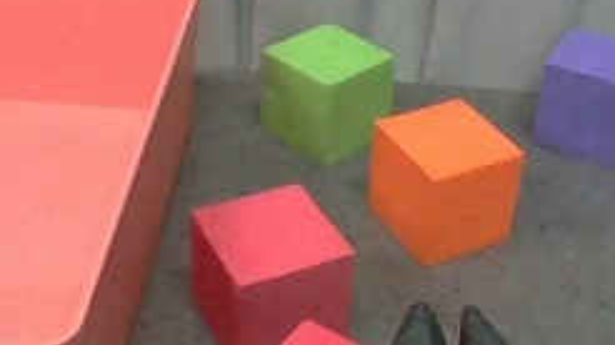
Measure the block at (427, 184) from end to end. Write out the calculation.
Actual size ≈ 9.4 cm
Opposite edges: (370, 204), (520, 154)
Size in the image = √((520 - 370)² + (204 - 154)²) = 158 px
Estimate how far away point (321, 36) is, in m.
0.652
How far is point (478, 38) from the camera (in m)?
0.709
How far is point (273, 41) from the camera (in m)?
0.711
